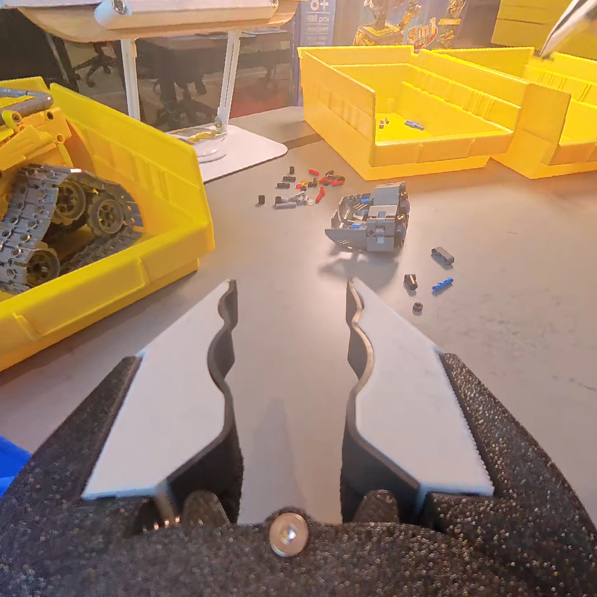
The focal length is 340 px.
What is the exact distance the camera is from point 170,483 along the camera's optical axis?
6.1cm

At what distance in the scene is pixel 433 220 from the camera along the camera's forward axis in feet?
1.27

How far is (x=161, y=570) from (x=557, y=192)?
562 millimetres

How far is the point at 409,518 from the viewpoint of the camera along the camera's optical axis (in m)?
0.06

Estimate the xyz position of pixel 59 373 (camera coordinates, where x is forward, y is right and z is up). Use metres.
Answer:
(0.225, -0.159, -0.051)

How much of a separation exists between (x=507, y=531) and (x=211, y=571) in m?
0.05

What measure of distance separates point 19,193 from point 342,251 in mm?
262

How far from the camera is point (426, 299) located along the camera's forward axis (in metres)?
0.29

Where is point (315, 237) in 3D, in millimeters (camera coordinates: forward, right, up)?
(356, 18, 61)

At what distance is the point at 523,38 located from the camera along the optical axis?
89.5 centimetres

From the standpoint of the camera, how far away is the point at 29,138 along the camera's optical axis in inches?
9.46

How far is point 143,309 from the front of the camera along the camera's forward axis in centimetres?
27.2

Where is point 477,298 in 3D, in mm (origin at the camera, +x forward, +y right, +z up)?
(292, 153, -1)

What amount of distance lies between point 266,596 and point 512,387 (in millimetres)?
236

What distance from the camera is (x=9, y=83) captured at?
36.2cm

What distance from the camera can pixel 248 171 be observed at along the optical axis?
473 millimetres
